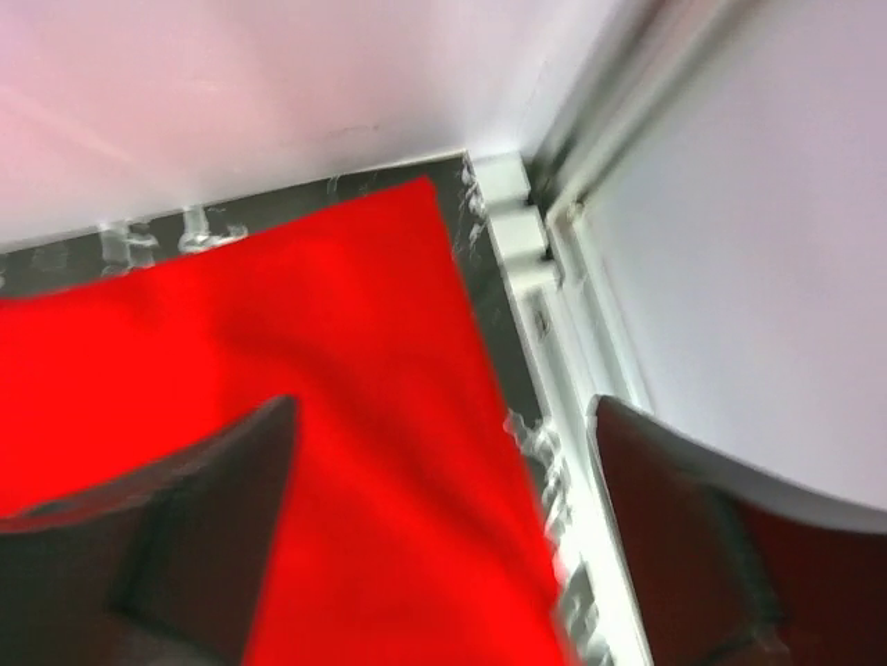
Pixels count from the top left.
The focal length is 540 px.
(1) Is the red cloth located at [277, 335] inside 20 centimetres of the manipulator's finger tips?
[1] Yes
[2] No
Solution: 1
